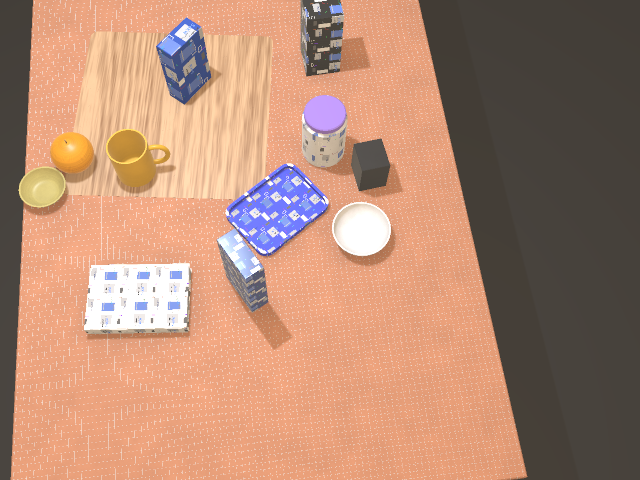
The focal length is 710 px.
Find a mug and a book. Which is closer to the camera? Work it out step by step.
Mug: at (131, 150), depth ≈ 145.0 cm
Book: at (138, 299), depth ≈ 131.5 cm
Comparison: 131.5 < 145.0
Closer to the camera: book
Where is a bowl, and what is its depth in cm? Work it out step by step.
Location: (361, 229)
Endpoints: (332, 229), (390, 229)
Size in the image = 390 − 332 = 58 px
True size ≈ 11.3 cm
Distance from the camera = focal length × true size / size in the image = 710 × 11.3 / 58 = 138.3 cm
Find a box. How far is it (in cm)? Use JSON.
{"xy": [243, 270], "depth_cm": 117.9}
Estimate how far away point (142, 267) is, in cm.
134.0
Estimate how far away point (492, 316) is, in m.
2.18
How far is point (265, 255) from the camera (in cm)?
138.1
